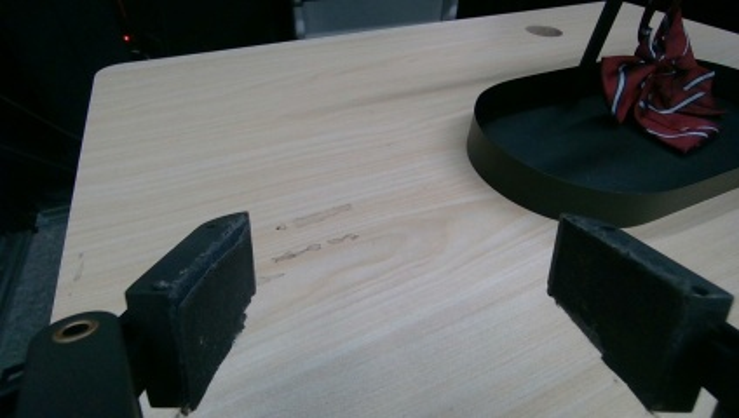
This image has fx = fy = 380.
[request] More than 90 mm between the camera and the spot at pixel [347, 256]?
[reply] Yes.
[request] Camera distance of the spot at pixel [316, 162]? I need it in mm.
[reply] 288 mm.
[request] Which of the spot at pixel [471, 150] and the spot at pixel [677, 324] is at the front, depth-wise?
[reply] The spot at pixel [677, 324].
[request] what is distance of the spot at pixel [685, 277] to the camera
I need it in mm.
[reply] 66 mm.
